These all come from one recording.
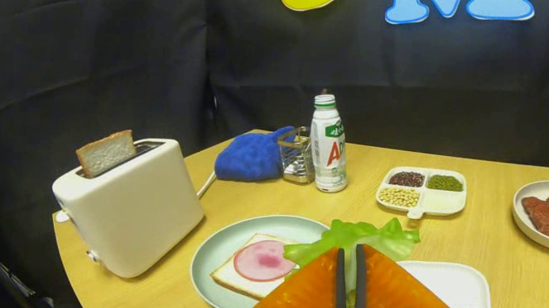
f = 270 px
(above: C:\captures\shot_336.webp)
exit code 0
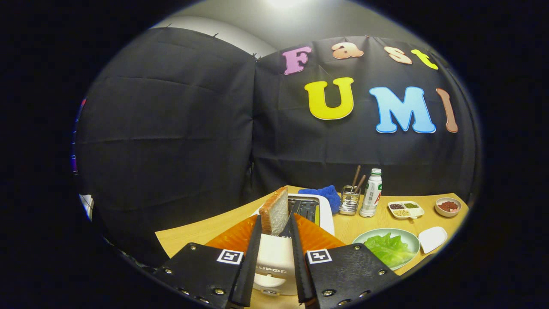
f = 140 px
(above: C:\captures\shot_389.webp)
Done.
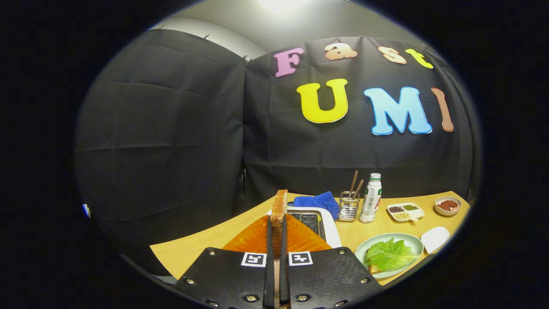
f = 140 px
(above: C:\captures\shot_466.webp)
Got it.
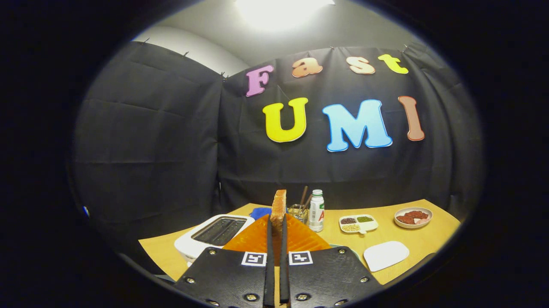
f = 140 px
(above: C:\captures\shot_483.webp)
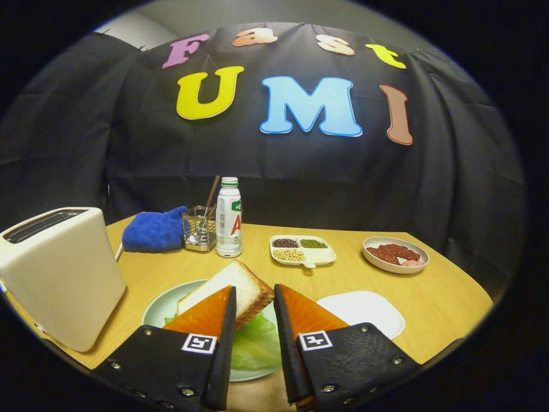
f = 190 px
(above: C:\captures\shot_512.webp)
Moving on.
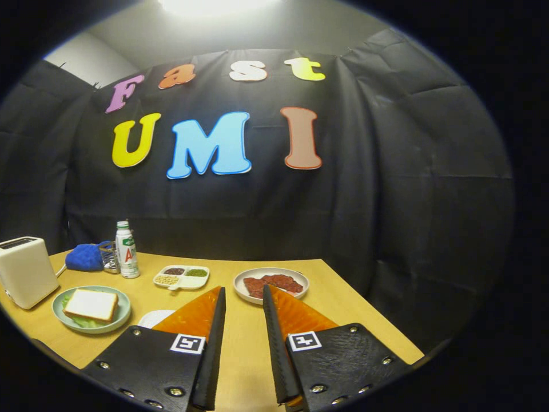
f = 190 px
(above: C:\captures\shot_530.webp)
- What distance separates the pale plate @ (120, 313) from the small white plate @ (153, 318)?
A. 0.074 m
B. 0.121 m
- A.
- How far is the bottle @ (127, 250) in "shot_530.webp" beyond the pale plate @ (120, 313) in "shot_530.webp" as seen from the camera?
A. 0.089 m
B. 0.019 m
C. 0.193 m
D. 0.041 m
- C.
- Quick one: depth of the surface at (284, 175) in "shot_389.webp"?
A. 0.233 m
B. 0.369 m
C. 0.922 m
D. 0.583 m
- C.
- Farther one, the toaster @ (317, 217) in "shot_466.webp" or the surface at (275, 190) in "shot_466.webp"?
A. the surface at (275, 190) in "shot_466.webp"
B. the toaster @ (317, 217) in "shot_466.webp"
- A.
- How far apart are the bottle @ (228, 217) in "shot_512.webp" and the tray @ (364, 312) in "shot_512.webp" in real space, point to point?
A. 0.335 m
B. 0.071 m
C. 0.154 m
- A.
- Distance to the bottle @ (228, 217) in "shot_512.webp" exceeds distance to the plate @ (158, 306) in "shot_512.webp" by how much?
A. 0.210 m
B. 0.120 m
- A.
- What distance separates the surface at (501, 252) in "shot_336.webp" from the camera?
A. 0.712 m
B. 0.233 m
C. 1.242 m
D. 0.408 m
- B.
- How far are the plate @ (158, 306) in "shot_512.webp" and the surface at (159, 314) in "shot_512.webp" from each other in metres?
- 0.015 m
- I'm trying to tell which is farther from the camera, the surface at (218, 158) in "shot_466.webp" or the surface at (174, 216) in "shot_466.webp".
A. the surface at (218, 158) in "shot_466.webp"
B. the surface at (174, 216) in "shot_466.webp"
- A.
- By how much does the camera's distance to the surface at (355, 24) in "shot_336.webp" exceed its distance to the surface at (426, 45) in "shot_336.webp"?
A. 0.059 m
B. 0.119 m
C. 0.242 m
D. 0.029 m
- B.
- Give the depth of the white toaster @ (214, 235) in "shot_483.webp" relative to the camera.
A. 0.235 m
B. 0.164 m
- A.
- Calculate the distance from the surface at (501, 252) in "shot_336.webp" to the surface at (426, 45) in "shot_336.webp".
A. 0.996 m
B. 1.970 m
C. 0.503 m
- C.
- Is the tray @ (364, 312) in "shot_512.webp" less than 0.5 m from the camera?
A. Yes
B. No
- A.
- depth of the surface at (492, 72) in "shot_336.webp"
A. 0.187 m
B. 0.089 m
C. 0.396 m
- C.
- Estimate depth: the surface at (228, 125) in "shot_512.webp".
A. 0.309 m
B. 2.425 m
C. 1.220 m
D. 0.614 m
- D.
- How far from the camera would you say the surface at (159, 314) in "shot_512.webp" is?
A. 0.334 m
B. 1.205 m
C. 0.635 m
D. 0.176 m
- D.
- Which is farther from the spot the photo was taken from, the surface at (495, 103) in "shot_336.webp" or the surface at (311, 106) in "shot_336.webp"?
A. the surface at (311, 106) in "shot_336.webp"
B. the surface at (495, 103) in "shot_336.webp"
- A.
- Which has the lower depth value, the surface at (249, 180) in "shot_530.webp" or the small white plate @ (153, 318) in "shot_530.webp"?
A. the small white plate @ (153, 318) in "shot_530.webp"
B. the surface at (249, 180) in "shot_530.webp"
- A.
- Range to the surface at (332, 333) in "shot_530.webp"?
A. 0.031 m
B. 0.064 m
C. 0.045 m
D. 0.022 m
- B.
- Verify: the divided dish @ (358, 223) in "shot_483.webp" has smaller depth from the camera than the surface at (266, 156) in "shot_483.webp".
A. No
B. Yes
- B.
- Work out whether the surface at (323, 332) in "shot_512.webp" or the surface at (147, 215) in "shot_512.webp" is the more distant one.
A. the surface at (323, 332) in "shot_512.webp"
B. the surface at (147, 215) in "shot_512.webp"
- B.
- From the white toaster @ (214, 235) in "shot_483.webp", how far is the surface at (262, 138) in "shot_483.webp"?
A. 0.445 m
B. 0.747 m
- B.
